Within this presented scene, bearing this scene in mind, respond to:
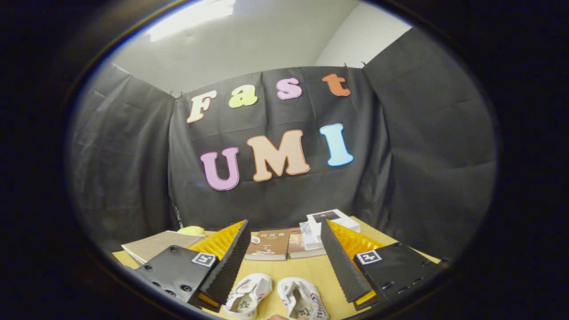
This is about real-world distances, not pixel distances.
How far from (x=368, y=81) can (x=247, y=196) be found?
1.308 meters

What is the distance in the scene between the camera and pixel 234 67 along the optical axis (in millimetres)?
1533

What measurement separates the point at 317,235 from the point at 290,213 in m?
0.422

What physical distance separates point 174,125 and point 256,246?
1201 millimetres

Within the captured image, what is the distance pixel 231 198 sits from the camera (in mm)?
867

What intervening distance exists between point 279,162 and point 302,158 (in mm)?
136

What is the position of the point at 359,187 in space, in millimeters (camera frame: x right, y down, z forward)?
(451, 158, 822)

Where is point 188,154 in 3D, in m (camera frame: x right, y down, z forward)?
(-0.714, -0.089, 0.885)

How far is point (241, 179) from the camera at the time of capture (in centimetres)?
87.7

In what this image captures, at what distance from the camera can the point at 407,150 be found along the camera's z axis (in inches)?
24.89

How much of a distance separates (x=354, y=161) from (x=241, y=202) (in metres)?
0.769

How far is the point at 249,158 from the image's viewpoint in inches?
34.89

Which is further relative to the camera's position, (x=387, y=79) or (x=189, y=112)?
(x=189, y=112)

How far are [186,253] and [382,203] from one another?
0.989 metres

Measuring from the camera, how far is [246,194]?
2.850 ft

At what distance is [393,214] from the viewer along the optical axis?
0.728 metres

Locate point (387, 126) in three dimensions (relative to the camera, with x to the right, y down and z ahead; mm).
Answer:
(664, -297, 766)

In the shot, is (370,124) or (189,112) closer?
(370,124)

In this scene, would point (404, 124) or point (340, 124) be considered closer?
point (404, 124)

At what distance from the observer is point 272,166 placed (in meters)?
0.878

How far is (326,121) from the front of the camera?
0.877 metres
